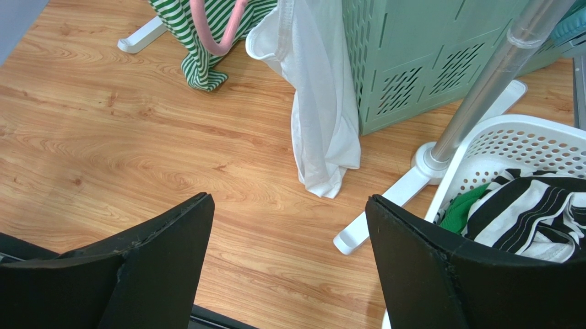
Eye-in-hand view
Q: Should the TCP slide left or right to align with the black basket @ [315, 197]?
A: I don't see the black basket anywhere in the frame.
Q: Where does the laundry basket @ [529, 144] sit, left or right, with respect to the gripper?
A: right
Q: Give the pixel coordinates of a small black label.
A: No small black label in view, so I can't say.
